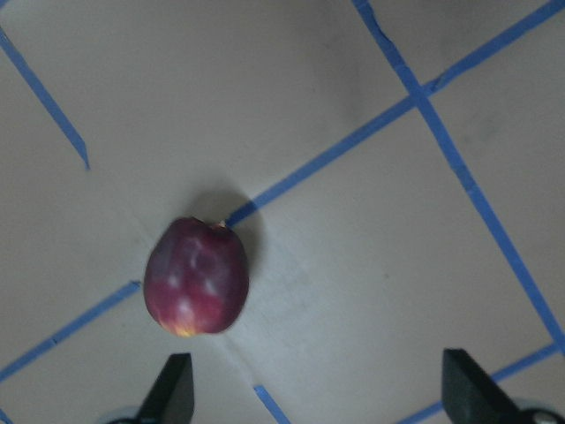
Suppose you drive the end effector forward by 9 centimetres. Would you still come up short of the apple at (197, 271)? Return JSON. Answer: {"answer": true}
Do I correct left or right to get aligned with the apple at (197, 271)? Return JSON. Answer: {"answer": "left"}
